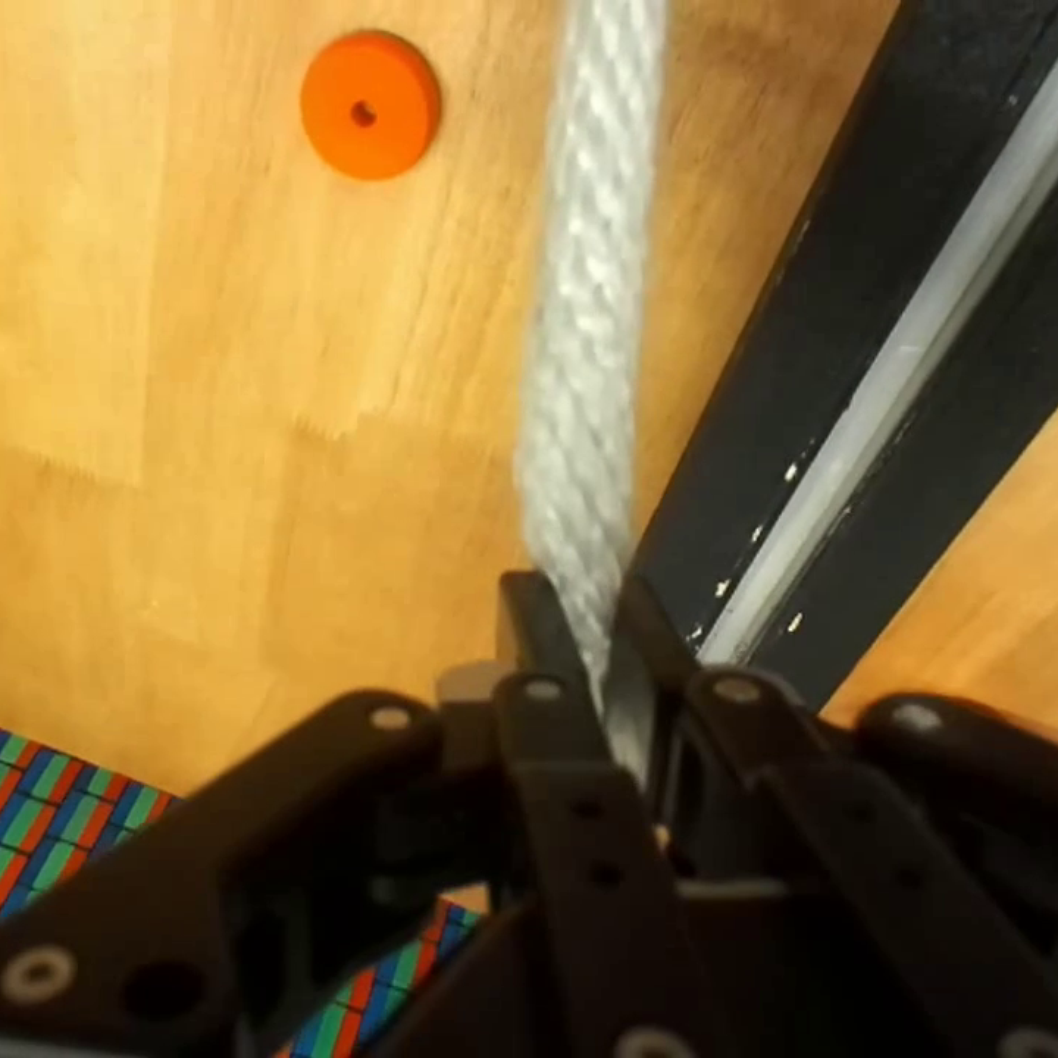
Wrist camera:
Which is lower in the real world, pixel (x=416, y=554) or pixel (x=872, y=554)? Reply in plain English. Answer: It's pixel (x=416, y=554).
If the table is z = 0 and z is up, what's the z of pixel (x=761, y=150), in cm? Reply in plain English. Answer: Its height is 0 cm.
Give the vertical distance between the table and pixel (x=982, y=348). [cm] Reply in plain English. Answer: It's 6 cm up.
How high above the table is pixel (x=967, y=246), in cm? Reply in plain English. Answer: Its height is 6 cm.
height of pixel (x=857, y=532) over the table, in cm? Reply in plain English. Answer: Its height is 6 cm.
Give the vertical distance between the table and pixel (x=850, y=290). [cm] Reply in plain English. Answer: Its height is 6 cm.
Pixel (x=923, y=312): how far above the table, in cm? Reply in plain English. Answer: It's 6 cm up.
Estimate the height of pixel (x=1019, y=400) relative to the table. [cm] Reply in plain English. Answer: It's 6 cm up.
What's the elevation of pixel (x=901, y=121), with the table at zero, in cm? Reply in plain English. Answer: Its height is 5 cm.
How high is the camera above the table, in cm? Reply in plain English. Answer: The camera is at 29 cm.
